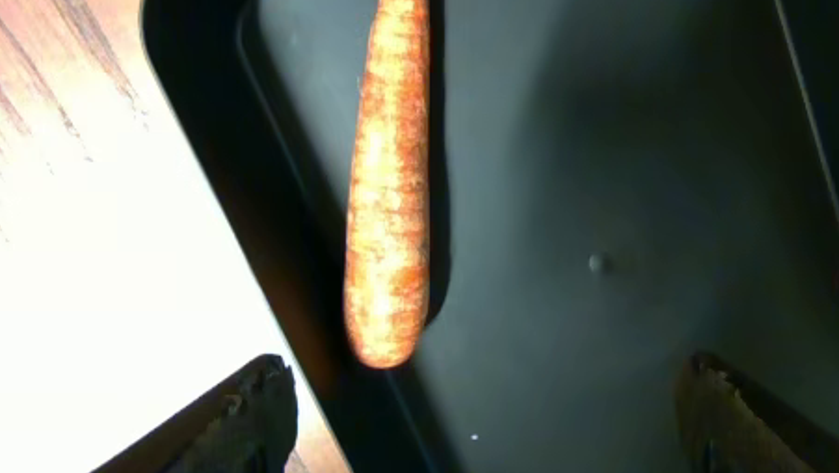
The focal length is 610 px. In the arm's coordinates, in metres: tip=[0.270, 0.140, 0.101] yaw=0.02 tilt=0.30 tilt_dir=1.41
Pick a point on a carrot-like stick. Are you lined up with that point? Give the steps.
Carrot-like stick: pixel (386, 293)
Going straight down, the gripper lands at: (457, 216)
Offset right in the image ~ -0.021 m
Offset up in the image ~ -0.018 m
Image right, in the arm's axes = (cos(yaw), sin(yaw)) = (cos(0.02), sin(0.02)) = (1.000, 0.020)
Image up, in the arm's axes = (-sin(yaw), cos(yaw)) = (-0.020, 1.000)
Move = offset right * image right + offset up * image up = -0.021 * (1.000, 0.020) + (-0.018) * (-0.020, 1.000) = (-0.021, -0.018) m
New position = tip + move = (0.270, 0.140) + (-0.021, -0.018) = (0.249, 0.122) m
Length of the move = sqrt((-0.021)**2 + (-0.018)**2) = 0.028 m
Lined up (within 0.02 m)? 0.028 >= 0.02, so no
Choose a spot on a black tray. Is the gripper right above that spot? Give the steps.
Black tray: pixel (625, 140)
Going straight down, the gripper lands at: (457, 216)
Offset right in the image ~ 0.057 m
Offset up in the image ~ 0.026 m
Image right, in the arm's axes = (cos(yaw), sin(yaw)) = (cos(0.02), sin(0.02)) = (1.000, 0.020)
Image up, in the arm's axes = (-sin(yaw), cos(yaw)) = (-0.020, 1.000)
Move = offset right * image right + offset up * image up = 0.057 * (1.000, 0.020) + 0.026 * (-0.020, 1.000) = (0.056, 0.027) m
New position = tip + move = (0.270, 0.140) + (0.056, 0.027) = (0.326, 0.167) m
Length of the move = sqrt(0.056**2 + 0.027**2) = 0.062 m
Lined up (within 0.02 m)? 0.062 >= 0.02, so no
